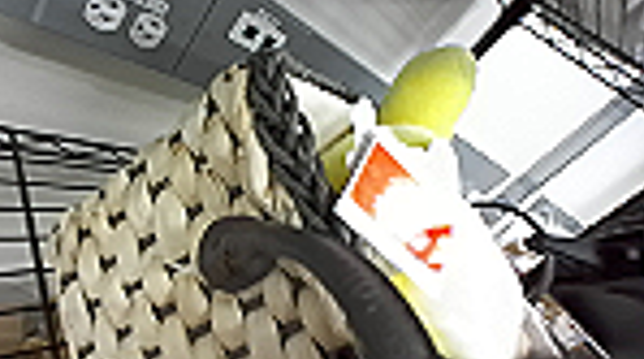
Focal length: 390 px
Depth comparison of the spot at (x=101, y=123) and the spot at (x=551, y=131): the farther is the spot at (x=551, y=131).
From where the picture was taken, the spot at (x=84, y=131) is about 45.5 centimeters away.
The estimated depth of the spot at (x=589, y=244) from the camera is 41.6 centimeters.
Seen from the camera, the spot at (x=378, y=80) lies at a depth of 63.1 centimeters.
The spot at (x=322, y=19) lies at roughly 54.3 centimeters from the camera.
In camera coordinates, the spot at (x=559, y=92) has a depth of 110.0 centimeters.
